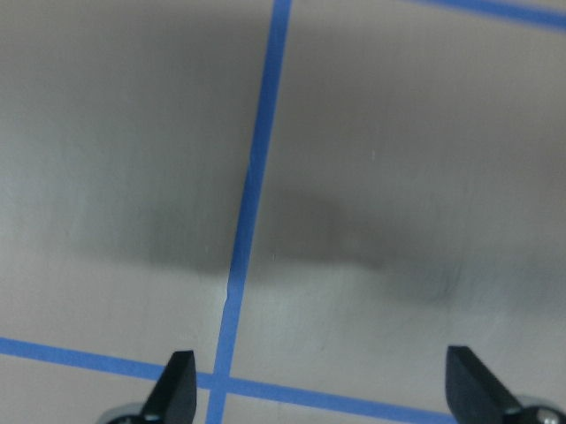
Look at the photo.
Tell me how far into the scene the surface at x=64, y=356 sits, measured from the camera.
244 millimeters

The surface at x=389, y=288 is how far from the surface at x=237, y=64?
157 millimeters

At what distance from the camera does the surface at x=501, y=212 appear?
242 millimeters

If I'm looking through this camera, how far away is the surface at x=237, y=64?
231 millimeters

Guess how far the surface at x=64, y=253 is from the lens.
239 millimeters

